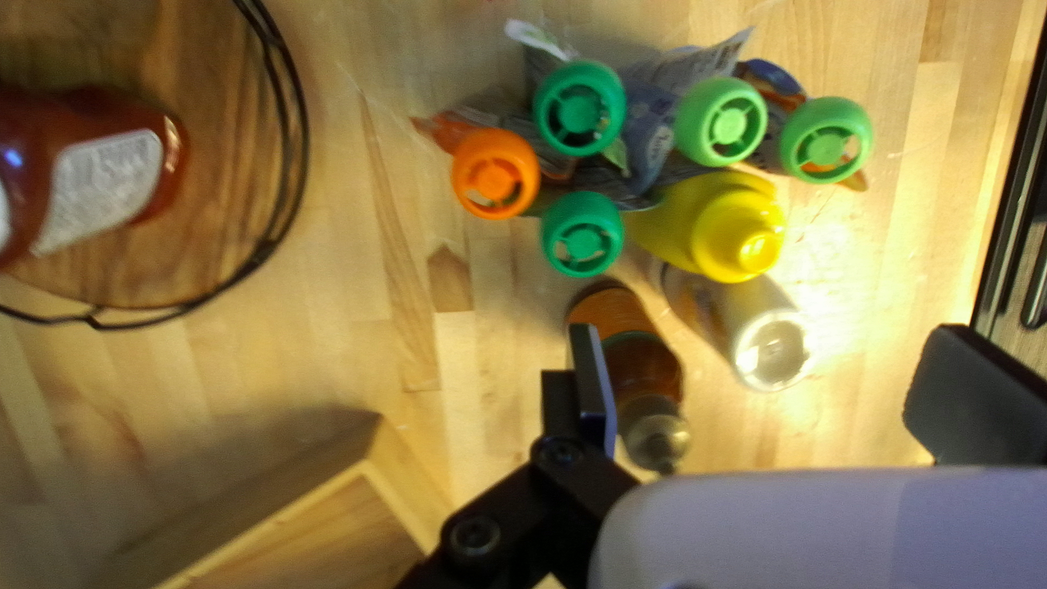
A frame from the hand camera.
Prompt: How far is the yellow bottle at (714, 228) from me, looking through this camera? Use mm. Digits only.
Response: 237

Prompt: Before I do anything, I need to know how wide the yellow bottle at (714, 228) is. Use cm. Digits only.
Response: 5.9

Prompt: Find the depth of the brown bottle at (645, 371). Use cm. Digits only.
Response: 28.3

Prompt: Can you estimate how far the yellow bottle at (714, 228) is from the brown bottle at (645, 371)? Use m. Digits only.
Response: 0.082

